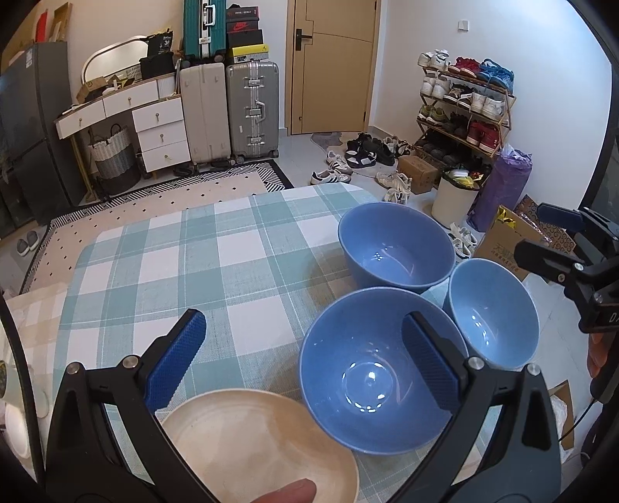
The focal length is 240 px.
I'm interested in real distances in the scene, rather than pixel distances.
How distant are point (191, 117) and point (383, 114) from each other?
1.87 meters

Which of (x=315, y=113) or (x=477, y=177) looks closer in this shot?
(x=477, y=177)

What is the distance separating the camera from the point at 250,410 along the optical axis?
0.20m

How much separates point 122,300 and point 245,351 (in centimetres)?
22.5

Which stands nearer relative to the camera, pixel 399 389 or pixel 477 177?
pixel 399 389

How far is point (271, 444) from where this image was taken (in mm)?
175

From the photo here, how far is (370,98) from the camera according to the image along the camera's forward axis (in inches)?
83.33

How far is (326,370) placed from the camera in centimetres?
20.6

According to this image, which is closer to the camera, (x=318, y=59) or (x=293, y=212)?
(x=293, y=212)

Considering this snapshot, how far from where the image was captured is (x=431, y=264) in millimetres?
314

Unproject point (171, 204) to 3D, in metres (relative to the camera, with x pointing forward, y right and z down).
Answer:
(1.229, -0.767, -0.217)

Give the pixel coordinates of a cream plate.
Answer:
(255, 444)

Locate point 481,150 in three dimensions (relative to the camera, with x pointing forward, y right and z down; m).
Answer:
(1.058, 1.073, -0.547)

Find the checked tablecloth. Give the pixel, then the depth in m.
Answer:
(193,252), 0.381 m

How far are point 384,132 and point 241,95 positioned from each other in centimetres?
155.0

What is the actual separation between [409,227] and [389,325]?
0.18m

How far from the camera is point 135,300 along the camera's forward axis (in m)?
0.30

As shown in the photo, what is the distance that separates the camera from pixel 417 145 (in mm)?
1571

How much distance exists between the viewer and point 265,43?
4.681ft
